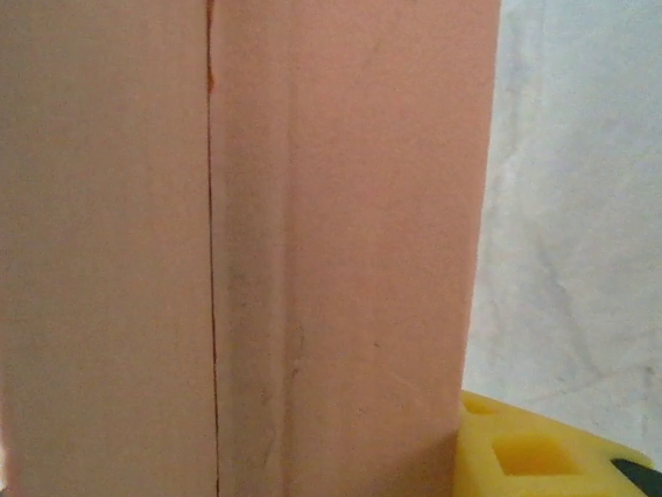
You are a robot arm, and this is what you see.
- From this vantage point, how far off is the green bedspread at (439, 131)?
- no green bedspread visible
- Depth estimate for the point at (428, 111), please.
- 0.059 meters
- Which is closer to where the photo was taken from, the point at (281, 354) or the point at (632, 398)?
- the point at (281, 354)
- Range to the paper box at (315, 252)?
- 0.060 meters
